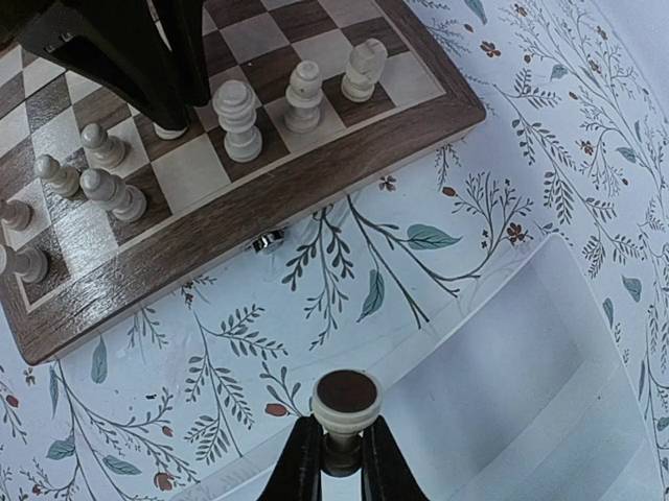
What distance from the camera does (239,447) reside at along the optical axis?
6.30 inches

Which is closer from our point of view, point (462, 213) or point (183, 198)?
point (183, 198)

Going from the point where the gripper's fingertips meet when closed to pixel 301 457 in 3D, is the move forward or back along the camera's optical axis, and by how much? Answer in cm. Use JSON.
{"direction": "back", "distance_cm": 2.5}

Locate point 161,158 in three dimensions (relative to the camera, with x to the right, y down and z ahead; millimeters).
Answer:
(-83, -43, 152)

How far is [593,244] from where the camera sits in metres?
0.21

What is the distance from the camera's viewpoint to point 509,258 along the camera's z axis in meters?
0.20

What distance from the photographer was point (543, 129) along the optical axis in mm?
218

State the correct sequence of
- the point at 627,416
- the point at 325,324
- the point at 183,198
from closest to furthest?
1. the point at 183,198
2. the point at 325,324
3. the point at 627,416

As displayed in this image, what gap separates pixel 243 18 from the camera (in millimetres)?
169

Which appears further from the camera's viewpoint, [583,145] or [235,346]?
[583,145]

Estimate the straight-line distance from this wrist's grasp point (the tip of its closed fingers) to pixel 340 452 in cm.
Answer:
2.1

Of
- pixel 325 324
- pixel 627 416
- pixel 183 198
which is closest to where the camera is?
pixel 183 198

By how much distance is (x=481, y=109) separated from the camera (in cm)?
18.2

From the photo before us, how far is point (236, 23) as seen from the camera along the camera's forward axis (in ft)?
0.55

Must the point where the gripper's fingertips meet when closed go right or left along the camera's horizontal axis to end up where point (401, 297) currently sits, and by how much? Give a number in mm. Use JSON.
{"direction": "right", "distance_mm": 33}

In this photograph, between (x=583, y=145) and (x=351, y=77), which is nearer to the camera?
(x=351, y=77)

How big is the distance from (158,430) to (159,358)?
0.132 feet

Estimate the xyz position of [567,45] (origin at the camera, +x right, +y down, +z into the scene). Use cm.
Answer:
(21.2, -18.6, 24.3)

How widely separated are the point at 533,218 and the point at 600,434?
0.567 ft

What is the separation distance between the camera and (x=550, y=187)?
0.21 meters

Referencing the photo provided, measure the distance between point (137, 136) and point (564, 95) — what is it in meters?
0.30

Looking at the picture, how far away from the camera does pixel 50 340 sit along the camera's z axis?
130 millimetres

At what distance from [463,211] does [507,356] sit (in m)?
0.09

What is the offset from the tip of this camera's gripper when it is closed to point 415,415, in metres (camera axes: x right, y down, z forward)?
(0.041, 0.038, 0.080)

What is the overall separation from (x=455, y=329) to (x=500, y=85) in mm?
173

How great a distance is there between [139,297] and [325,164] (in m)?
0.10

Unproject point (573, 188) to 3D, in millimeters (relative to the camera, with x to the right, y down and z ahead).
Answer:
(170, -43, 215)
